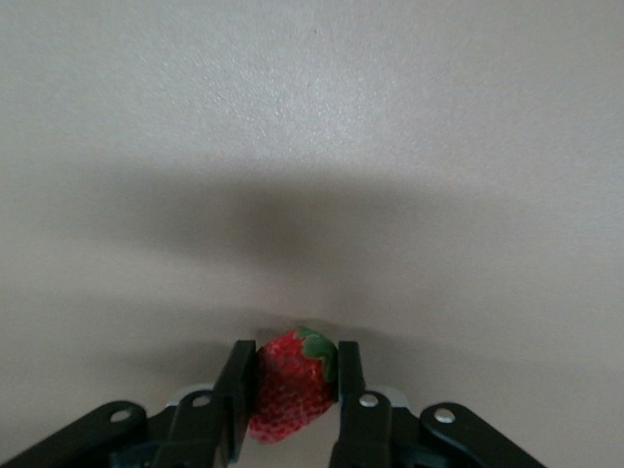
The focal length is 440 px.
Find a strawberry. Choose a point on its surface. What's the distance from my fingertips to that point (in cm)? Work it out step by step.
Where the fingertips would meet: pixel (294, 367), depth ≈ 16.4 cm
Strawberry: pixel (290, 387), depth ≈ 14.3 cm
Forward = object depth - fingertip depth = 14.3 - 16.4 = -2.1 cm
Right of the fingertips ≈ 0.0 cm
Down from the fingertips ≈ -0.2 cm
Distance = √(forward² + right² + down²) = √((-2.1)² + 0.0² + (-0.2)²) = 2.1 cm
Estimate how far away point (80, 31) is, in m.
0.15
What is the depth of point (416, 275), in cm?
16.7
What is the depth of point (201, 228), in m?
0.16
